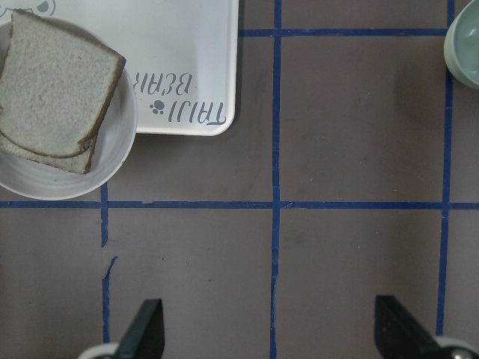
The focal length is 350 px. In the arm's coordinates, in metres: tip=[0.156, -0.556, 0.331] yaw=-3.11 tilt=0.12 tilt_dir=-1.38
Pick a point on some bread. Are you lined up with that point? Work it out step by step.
Bread: pixel (60, 76)
Where the gripper would land: (255, 221)
Error right in the image: about -0.183 m
Error up in the image: about 0.162 m
Image right, in the arm's axes = (cos(yaw), sin(yaw)) = (cos(-3.11), sin(-3.11)) = (-1.000, -0.032)
Image up, in the arm's axes = (-sin(yaw), cos(yaw)) = (0.032, -1.000)
Move = error right * image right + error up * image up = -0.183 * (-1.000, -0.032) + 0.162 * (0.032, -1.000) = (0.188, -0.156) m
Goal = tip + move = (0.156, -0.556) + (0.188, -0.156) = (0.344, -0.712) m
Distance to move = sqrt(0.188^2 + (-0.156)^2) = 0.244 m
Lined up (within 0.02 m)? 0.244 >= 0.02, so no
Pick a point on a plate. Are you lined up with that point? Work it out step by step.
Plate: pixel (28, 179)
Where the gripper would land: (255, 221)
Error right in the image: about -0.246 m
Error up in the image: about 0.066 m
Image right, in the arm's axes = (cos(yaw), sin(yaw)) = (cos(-3.11), sin(-3.11)) = (-1.000, -0.032)
Image up, in the arm's axes = (-sin(yaw), cos(yaw)) = (0.032, -1.000)
Move = error right * image right + error up * image up = -0.246 * (-1.000, -0.032) + 0.066 * (0.032, -1.000) = (0.248, -0.058) m
Goal = tip + move = (0.156, -0.556) + (0.248, -0.058) = (0.404, -0.614) m
Distance to move = sqrt(0.248^2 + (-0.058)^2) = 0.255 m
Lined up (within 0.02 m)? 0.255 >= 0.02, so no
